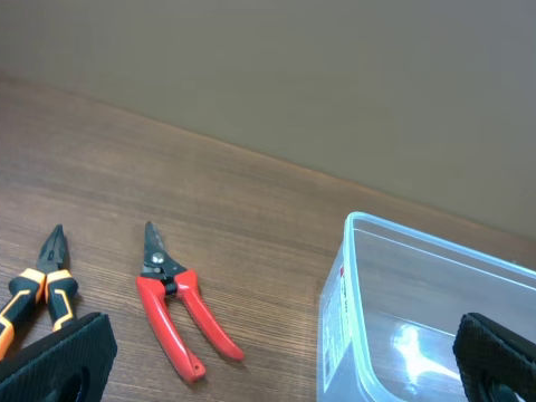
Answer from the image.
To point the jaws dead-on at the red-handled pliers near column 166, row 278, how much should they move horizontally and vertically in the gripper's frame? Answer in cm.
left: 10.3; down: 12.2
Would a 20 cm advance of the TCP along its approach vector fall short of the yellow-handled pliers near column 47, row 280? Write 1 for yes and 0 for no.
0
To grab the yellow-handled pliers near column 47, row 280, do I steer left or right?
left
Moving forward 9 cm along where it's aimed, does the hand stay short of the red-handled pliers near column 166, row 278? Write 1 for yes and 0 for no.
1
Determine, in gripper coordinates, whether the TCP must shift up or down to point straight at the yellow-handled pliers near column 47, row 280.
down
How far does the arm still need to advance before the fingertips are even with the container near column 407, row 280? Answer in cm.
21.0
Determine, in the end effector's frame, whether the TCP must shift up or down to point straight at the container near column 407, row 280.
down
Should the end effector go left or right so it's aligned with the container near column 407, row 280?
right
